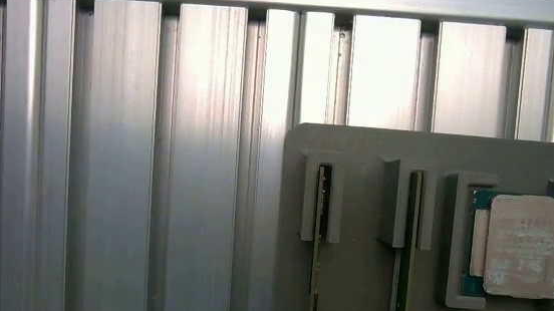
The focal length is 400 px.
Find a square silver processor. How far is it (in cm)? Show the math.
Pixel: (532, 238)
Edges: (527, 298), (536, 195)
Apparent span = √((536 - 527)² + (298 - 195)²) = 103 px
Real span ≈ 4.4 cm
Depth = focal length × real span / apparent span = 400 × 4.4 / 103 = 17.1 cm
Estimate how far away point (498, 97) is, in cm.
18.3
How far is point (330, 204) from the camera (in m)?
0.156
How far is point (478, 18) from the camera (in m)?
0.180
